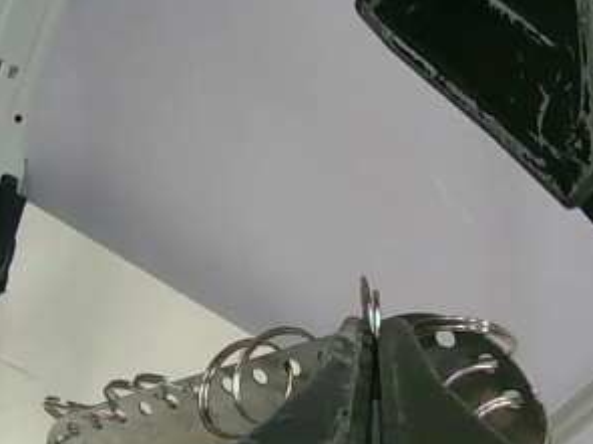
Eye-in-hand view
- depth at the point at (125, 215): 83.3 cm
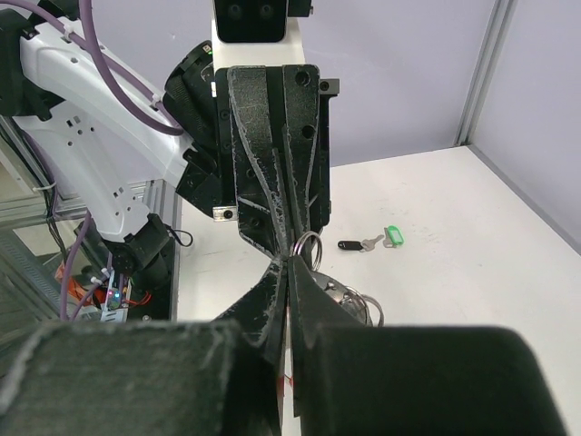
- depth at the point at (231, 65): 21.0 cm
